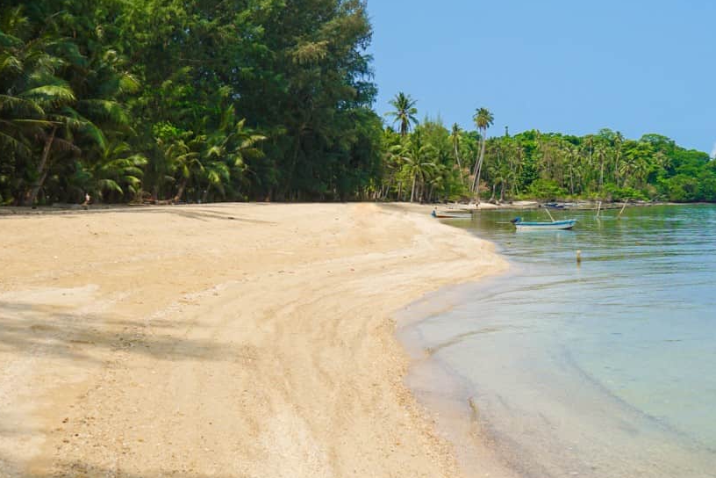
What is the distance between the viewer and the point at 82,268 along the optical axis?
14.7m

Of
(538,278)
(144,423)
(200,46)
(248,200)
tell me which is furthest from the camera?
(248,200)

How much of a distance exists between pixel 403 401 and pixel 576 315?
28.9ft

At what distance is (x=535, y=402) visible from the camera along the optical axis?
9640 mm

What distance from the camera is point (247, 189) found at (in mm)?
55924

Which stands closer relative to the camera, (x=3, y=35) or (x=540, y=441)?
(x=540, y=441)

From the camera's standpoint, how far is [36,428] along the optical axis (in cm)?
629

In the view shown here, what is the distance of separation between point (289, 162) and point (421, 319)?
4699 centimetres

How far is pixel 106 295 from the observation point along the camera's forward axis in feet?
41.4

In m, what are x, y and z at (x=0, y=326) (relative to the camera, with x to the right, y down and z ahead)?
(-4.19, 1.00, 9.54)

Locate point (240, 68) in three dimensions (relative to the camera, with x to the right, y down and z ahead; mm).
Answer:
(-7734, -11461, 50463)

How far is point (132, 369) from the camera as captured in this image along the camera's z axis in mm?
8569

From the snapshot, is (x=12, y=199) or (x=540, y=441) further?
(x=12, y=199)

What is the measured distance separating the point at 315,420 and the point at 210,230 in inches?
669

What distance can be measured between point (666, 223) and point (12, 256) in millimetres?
69660

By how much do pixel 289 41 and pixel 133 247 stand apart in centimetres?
4219

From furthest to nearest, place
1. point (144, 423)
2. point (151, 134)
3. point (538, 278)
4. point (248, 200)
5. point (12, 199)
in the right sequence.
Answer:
point (248, 200)
point (151, 134)
point (12, 199)
point (538, 278)
point (144, 423)

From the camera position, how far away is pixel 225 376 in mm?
8839

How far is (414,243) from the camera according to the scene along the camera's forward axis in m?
31.3

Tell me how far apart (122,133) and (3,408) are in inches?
1210

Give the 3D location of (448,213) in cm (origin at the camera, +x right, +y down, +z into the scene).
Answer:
(932, -257, 7476)

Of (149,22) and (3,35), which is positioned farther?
(149,22)

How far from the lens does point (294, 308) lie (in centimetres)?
1427
